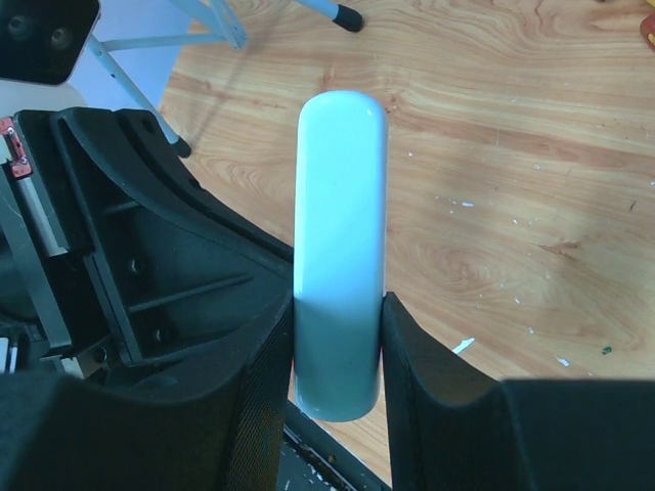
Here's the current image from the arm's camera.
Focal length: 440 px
camera range to pixel (149, 137)	19.1 cm
pixel (561, 163) z-depth	28.4 cm
far object pixel (471, 204) vs pixel (181, 216)	Pixel (471, 204)
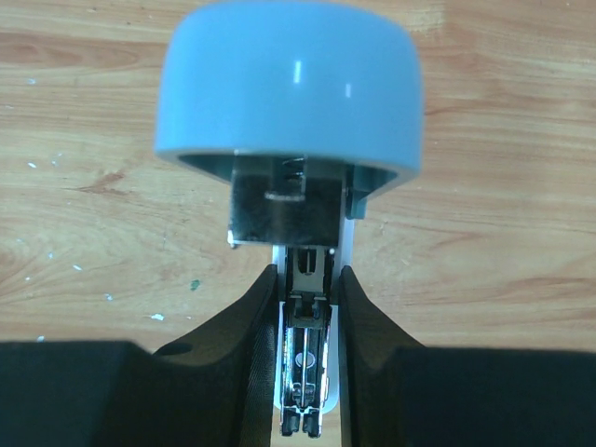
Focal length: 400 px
camera range to pixel (572, 358)	3.2 cm
pixel (166, 198) z-depth	20.4 cm
far object pixel (6, 136) vs pixel (306, 346)	Pixel (6, 136)
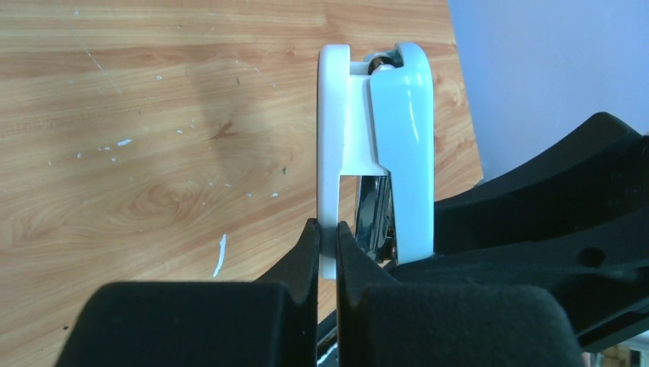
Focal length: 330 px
camera range to pixel (561, 108)	56.9 cm
pixel (630, 103) z-depth	51.0 cm
far object pixel (60, 89) vs pixel (467, 209)	Pixel (60, 89)
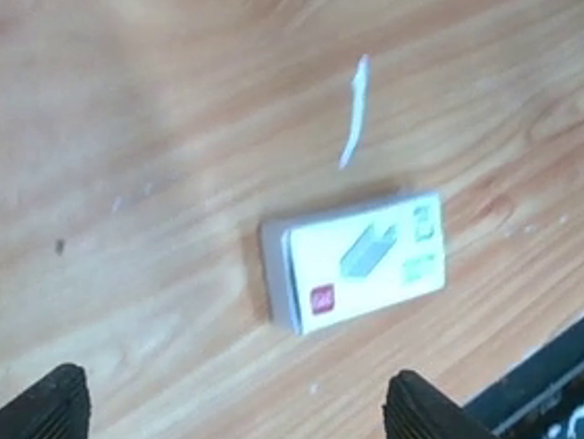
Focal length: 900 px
camera range to pixel (225, 177)	25.8 cm
pixel (346, 431) z-depth	28.7 cm
far object pixel (5, 375) vs pixel (578, 367)	Pixel (578, 367)
